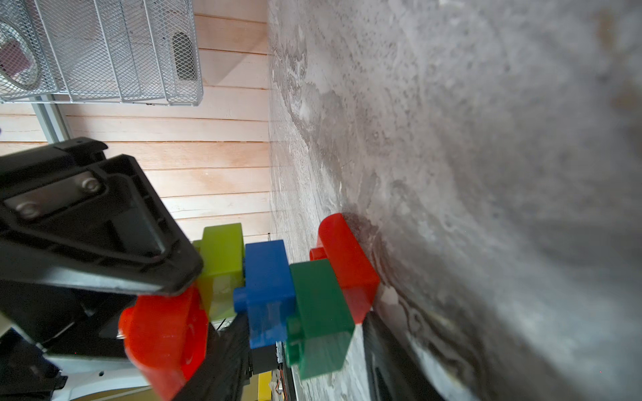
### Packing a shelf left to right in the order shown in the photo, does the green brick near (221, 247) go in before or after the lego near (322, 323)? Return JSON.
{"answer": "before"}

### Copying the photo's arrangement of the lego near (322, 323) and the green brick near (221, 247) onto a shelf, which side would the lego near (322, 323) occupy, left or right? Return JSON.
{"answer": "right"}

